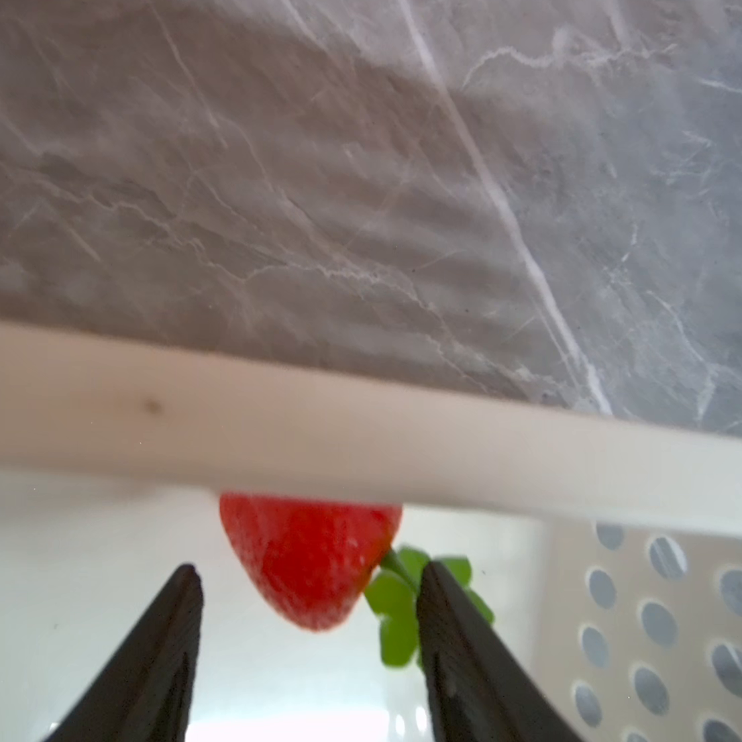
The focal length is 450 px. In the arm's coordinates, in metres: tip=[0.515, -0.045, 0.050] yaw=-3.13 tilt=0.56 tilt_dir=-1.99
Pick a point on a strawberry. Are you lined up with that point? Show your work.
Strawberry: pixel (311, 557)
Where the gripper would land: (316, 587)
Offset right in the picture ≈ -0.002 m
Offset up in the picture ≈ 0.006 m
Picture right, in the arm's axes = (cos(yaw), sin(yaw)) = (cos(-3.13), sin(-3.13)) = (-1.000, -0.012)
Picture up, in the arm's axes = (-sin(yaw), cos(yaw)) = (0.012, -1.000)
Move = offset right × picture right + offset up × picture up = -0.002 × (-1.000, -0.012) + 0.006 × (0.012, -1.000) = (0.002, -0.006) m
New position = tip + move = (0.515, -0.045) + (0.002, -0.006) = (0.517, -0.051) m
Length of the move = √(0.002² + (-0.006)²) = 0.006 m
Lined up (within 0.02 m)? 0.006 < 0.02, so yes
